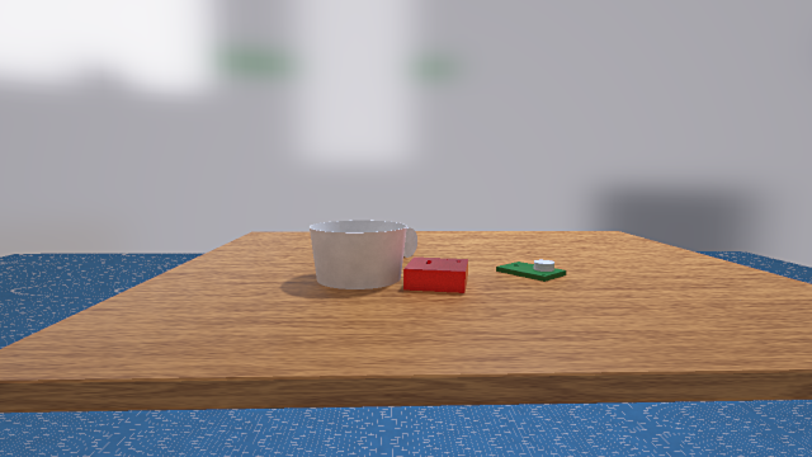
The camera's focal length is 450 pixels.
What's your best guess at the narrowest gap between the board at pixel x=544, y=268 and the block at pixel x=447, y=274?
7.8cm
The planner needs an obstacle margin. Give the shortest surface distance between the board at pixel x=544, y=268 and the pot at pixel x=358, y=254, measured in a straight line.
17.4cm
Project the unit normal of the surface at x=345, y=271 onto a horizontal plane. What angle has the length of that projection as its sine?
83°
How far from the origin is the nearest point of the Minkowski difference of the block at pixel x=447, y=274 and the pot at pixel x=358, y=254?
1.3cm
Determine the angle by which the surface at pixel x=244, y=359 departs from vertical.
90°
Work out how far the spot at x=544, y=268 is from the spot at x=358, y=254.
32.3cm
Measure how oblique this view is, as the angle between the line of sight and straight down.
82°
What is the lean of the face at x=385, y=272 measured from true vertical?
7°
